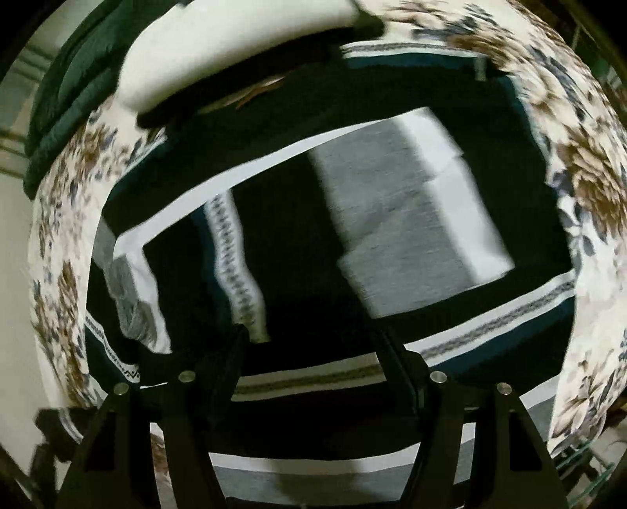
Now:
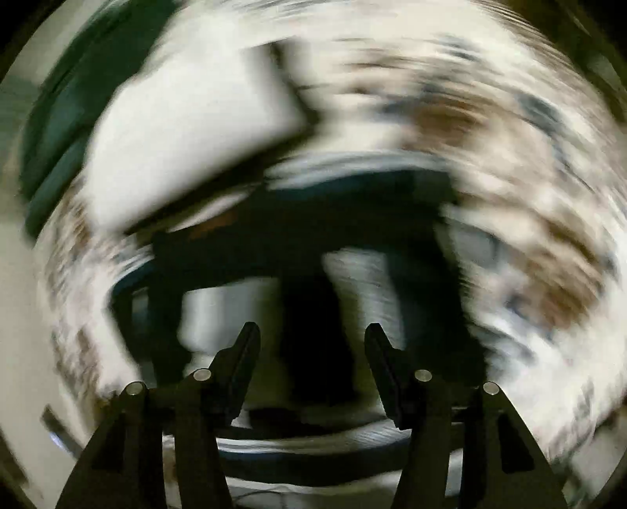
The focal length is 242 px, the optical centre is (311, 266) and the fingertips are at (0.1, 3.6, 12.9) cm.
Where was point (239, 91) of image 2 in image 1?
out of view
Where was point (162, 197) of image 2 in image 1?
[203, 67]
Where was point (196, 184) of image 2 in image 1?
[242, 56]
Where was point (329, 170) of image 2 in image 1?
[390, 48]
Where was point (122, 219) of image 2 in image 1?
[154, 90]
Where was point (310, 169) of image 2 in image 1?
[371, 47]
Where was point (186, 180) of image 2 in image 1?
[232, 51]
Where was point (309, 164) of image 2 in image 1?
[366, 45]
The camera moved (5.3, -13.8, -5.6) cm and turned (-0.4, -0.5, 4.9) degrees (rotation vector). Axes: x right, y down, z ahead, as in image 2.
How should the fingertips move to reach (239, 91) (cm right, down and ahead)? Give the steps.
Same point in image 1: out of view, so can't triangulate
Depth by eye ≈ 18.3 cm
Right of the camera ≈ -7.0 cm
Down from the camera ≈ -17.1 cm
Offset = (right, down, depth) - fingertips = (-7.0, -17.1, 18.3) - (0.1, 3.6, 12.9) = (-7.1, -20.7, 5.4) cm
If I closed now, would that point be between the fingertips? no
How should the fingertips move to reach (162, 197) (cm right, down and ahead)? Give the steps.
Same point in image 1: (203, 67)
Lens distortion: too large to triangulate
Depth by eye ≈ 22.2 cm
Right of the camera ≈ -16.4 cm
Down from the camera ≈ -7.6 cm
Offset = (right, down, depth) - fingertips = (-16.4, -7.6, 22.2) - (0.1, 3.6, 12.9) = (-16.5, -11.2, 9.3) cm
If I closed now, would that point be between the fingertips? no
